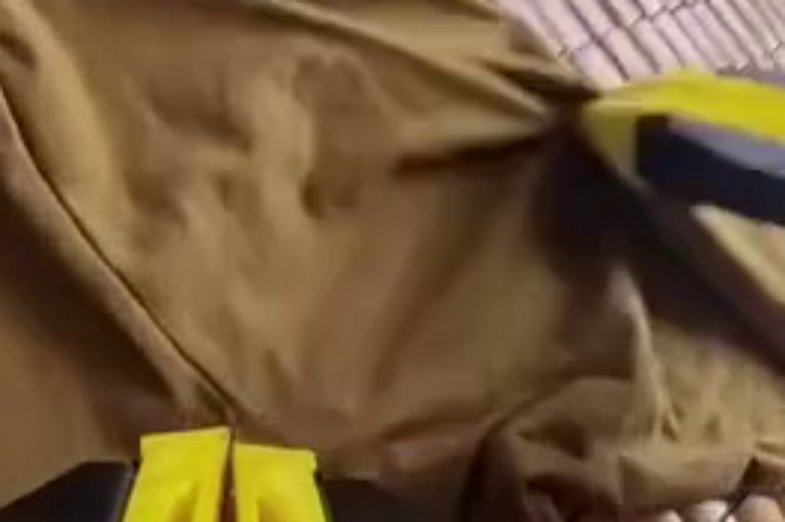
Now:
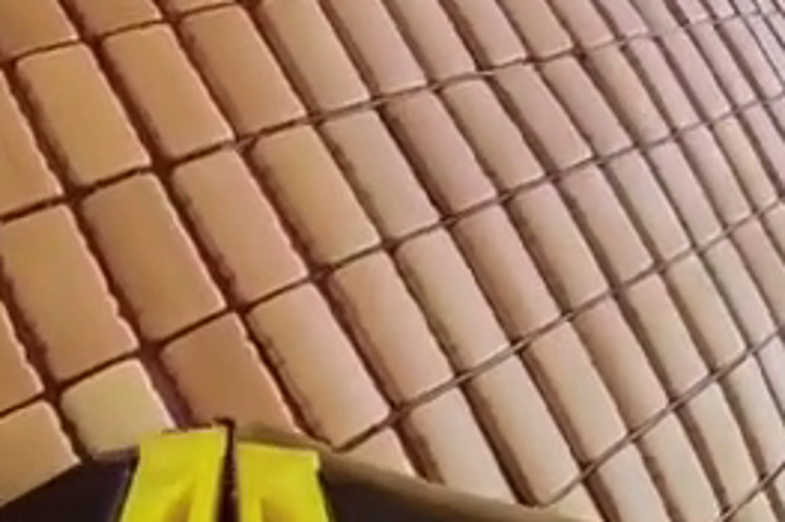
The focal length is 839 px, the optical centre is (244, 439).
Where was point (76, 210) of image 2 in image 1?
out of view
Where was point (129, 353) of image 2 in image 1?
out of view
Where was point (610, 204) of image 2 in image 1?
out of view
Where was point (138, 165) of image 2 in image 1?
out of view
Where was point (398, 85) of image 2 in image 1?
out of view
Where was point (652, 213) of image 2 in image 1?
out of view
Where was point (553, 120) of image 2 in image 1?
out of view
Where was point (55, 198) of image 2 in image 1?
out of view
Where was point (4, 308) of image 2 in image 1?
out of view
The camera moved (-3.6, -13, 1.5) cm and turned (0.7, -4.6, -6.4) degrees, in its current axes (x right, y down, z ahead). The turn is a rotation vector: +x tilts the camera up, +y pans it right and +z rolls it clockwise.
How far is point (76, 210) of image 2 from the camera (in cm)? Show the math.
Match in image 1: out of view, so can't triangulate
Depth by eye ≈ 19.3 cm
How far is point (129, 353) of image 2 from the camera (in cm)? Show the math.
Match in image 1: out of view, so can't triangulate
Depth by eye ≈ 18.9 cm
